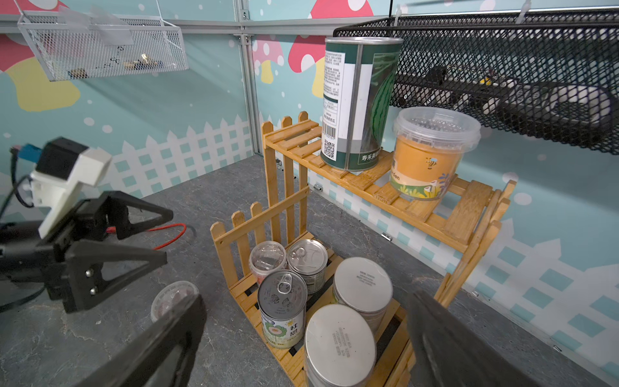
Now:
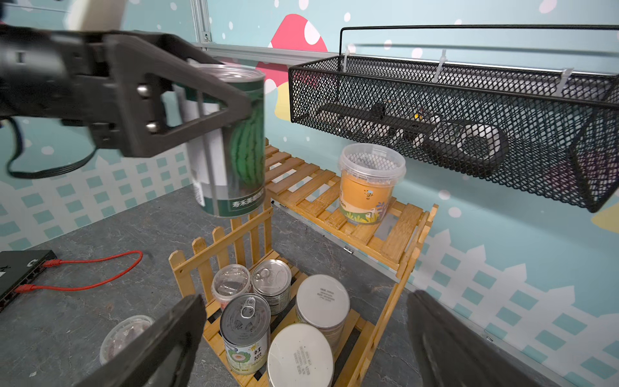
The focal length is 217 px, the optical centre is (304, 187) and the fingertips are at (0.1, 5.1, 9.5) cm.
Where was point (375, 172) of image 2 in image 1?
[442, 135]
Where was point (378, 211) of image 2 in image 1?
[440, 185]
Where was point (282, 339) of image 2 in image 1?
[320, 318]
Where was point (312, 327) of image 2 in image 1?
[352, 310]
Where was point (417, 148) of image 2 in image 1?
[487, 115]
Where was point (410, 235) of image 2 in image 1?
[479, 214]
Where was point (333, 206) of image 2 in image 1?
[383, 180]
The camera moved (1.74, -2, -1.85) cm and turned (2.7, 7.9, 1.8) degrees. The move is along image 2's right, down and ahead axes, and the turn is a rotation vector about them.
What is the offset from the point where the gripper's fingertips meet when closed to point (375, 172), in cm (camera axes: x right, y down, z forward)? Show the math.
In image 1: (442, 135)
Lens distortion: small
Corrected for the turn = (442, 135) rotated by (-2.7, -7.9, -1.8) degrees = (401, 146)
Parallax in x = 401 − 375 = 26 px
Pixels from centre = 401 − 304 = 97 px
Depth = (focal length × move right − pixels from centre × move ahead) ÷ parallax = (217 × 1.74 − 97 × (-1.85)) ÷ 26 = (377.58 − (-179.45)) ÷ 26 = 557.03 ÷ 26 = 21.4 cm
Right of the camera = (x − centre x) × depth ÷ focal length = (375 − 304) × 21.4 ÷ 217 = 7.0 cm
Down from the camera = (y − centre y) × depth ÷ focal length = (172 − 187) × 21.4 ÷ 217 = -1.5 cm
From the fingertips = (right, down, depth) − fingertips = (7.0, -1.5, 21.4) − (0.1, 5.1, 9.5) = (6.9, -6.6, 11.9) cm
If I closed now, would that point be between the fingertips? no
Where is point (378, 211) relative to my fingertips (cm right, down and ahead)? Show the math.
In image 1: (440, 185)
Lens distortion: small
Corrected for the turn = (440, 185) rotated by (-2.7, -7.9, -1.8) degrees = (401, 192)
Parallax in x = 401 − 378 = 23 px
Pixels from centre = 401 − 304 = 97 px
Depth = (focal length × move right − pixels from centre × move ahead) ÷ parallax = (217 × 1.74 − 97 × (-1.85)) ÷ 23 = (377.58 − (-179.45)) ÷ 23 = 557.03 ÷ 23 = 24.2 cm
Right of the camera ≈ 8.3 cm
Down from the camera ≈ 2.5 cm
From the fingertips = (right, down, depth) − fingertips = (8.3, 2.5, 24.2) − (0.1, 5.1, 9.5) = (8.2, -2.6, 14.7) cm
If I closed now, would that point be between the fingertips? no
